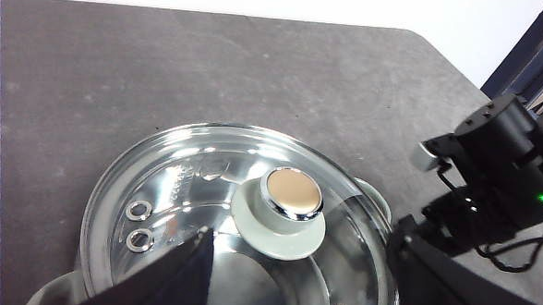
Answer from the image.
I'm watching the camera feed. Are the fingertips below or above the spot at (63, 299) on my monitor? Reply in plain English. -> The fingertips appear above the spot at (63, 299) in the picture.
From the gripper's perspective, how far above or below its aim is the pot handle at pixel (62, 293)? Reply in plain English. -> For the arm to point straight at the pot handle at pixel (62, 293), its up/down shift in the gripper's own frame is 9.7 centimetres down.
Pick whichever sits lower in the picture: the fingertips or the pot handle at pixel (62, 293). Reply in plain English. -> The pot handle at pixel (62, 293) is lower in the picture.
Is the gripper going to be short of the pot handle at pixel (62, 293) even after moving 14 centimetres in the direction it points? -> no
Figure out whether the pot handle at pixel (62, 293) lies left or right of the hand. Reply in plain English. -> Aligning the TCP with the pot handle at pixel (62, 293) requires a shift to the left.
